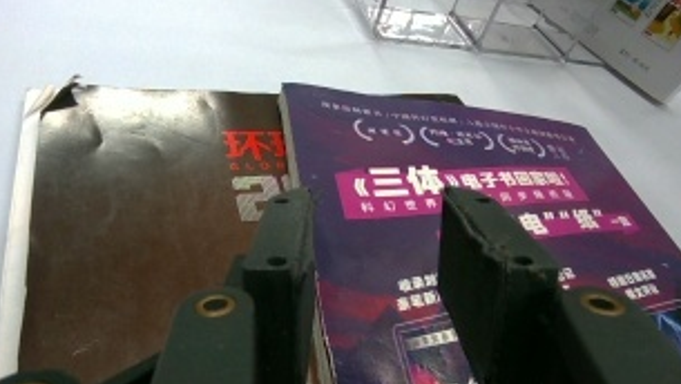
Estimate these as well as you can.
Euclidean pixel column 626, row 83–the purple magazine @ column 376, row 253 ... 30.5 cm.
Euclidean pixel column 197, row 112–pixel column 420, row 251 ... 11.3 cm.
Euclidean pixel column 635, row 99–pixel column 398, row 286 ... 29.1 cm.
Euclidean pixel column 144, row 175–pixel column 45, row 338 ... 6.8 cm.
estimated depth of the purple magazine @ column 376, row 253 ... 17.6 cm.
camera-nearest of pixel column 197, row 112 and pixel column 626, row 83 ... Pixel column 197, row 112.
